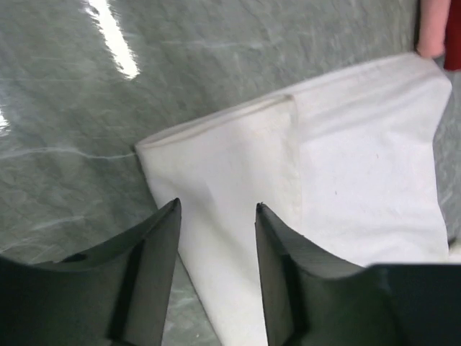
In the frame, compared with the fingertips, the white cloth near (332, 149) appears higher.
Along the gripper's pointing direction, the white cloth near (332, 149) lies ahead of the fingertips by 11 centimeters.
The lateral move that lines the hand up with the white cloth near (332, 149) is 10 centimeters to the right.
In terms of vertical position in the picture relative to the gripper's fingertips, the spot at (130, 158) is further up.
